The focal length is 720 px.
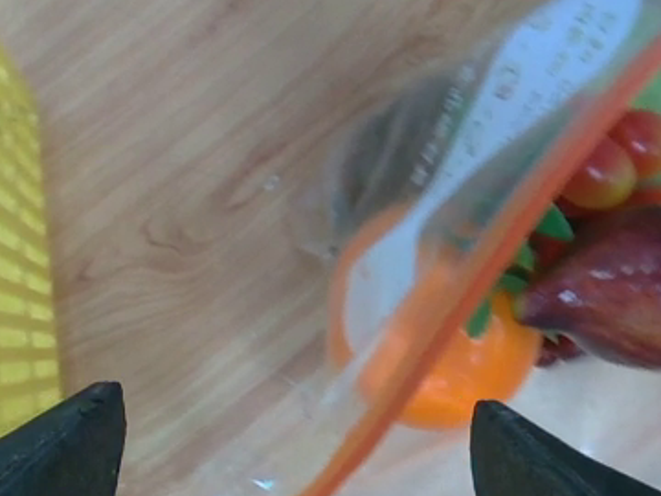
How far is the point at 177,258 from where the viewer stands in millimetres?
377

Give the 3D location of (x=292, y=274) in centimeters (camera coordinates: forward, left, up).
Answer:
(37.8, 2.0, -1.4)

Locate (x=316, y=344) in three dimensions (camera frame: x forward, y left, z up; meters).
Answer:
(0.373, 0.008, -0.051)

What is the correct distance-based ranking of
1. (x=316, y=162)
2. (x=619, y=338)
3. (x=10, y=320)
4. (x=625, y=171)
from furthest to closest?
(x=316, y=162) > (x=10, y=320) > (x=625, y=171) > (x=619, y=338)

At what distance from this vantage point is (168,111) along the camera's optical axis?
0.388m

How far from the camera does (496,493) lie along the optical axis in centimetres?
12.4

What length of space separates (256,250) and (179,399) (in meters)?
0.088

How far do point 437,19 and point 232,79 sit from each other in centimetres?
11.5

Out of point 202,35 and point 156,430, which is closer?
point 156,430

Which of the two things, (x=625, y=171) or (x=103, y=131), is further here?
(x=103, y=131)

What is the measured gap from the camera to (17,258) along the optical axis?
303 mm

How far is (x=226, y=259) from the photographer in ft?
1.239

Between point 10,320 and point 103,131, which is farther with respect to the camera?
point 103,131

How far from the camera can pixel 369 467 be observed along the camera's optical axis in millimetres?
364

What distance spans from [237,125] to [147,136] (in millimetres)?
48

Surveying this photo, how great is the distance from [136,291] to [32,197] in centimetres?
7.0

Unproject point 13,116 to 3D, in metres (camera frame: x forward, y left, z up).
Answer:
(0.329, 0.146, 0.060)

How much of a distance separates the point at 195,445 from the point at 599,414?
211mm

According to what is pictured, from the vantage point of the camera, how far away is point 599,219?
0.243m

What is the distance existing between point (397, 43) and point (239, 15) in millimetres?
86

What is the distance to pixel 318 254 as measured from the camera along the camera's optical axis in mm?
380

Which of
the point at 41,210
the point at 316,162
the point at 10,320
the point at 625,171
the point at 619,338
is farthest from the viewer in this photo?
the point at 316,162

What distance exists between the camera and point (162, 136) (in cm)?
38.6
